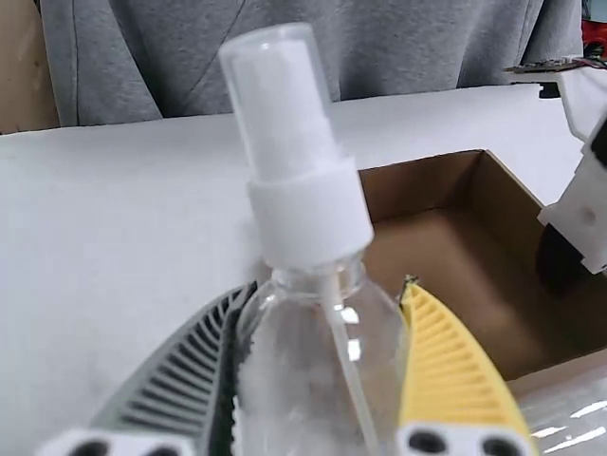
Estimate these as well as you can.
1. How far do you reckon the surface at [506, 43] is from the surface at [350, 314]? No need to be exact.
roughly 43 centimetres
2. How far from the camera would you say the surface at [204, 215] is? No need to be exact.
roughly 35 centimetres
3. what depth is the surface at [143, 237] at
No need to be exact.
roughly 33 centimetres
4. From the surface at [143, 237], how far is the surface at [166, 200]? No need to be exact.
roughly 4 centimetres
5. Check which of the surface at [166, 200] and the surface at [92, 122] is farther from the camera.
the surface at [92, 122]
6. please estimate depth for the surface at [542, 269]
No need to be exact.
roughly 24 centimetres
7. What's the camera's distance to the surface at [350, 314]? No need to be exact.
roughly 10 centimetres
8. What's the z-distance of the surface at [506, 43] from the camera? No need to be exact.
roughly 42 centimetres
